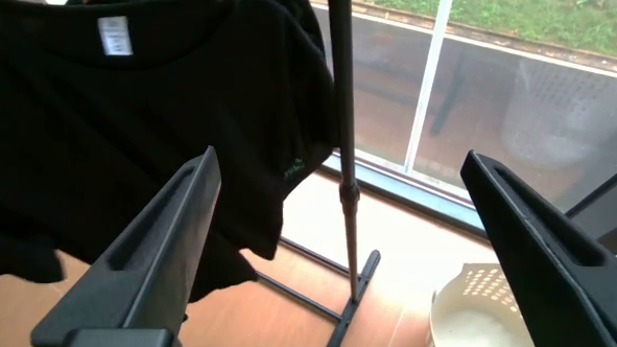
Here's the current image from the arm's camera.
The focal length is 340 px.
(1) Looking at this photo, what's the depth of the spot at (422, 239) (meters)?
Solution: Looks like 1.314 m.
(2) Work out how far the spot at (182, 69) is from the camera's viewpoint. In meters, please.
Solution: 0.451 m from the camera.
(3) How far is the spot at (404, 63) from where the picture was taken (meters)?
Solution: Roughly 1.038 m from the viewpoint.
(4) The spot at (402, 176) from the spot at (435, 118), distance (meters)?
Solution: Close to 0.359 m.
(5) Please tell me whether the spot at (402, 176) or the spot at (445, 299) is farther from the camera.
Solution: Looks like the spot at (402, 176).
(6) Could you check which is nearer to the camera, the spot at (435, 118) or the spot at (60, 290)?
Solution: That would be the spot at (435, 118).
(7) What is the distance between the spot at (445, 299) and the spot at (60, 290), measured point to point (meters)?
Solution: Somewhere around 1.439 m.
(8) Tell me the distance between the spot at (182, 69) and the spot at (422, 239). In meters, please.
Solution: The distance is about 1.137 m.
